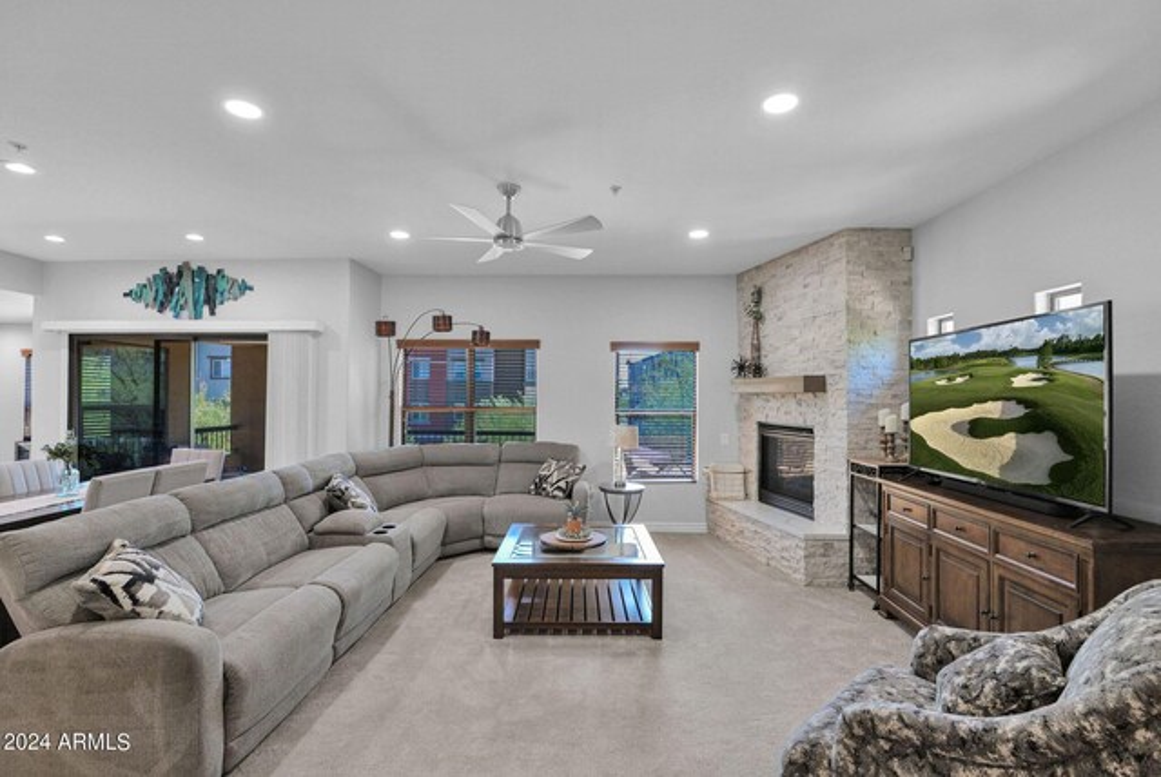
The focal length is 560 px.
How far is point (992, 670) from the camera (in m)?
1.696
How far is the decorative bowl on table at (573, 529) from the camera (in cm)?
394.9
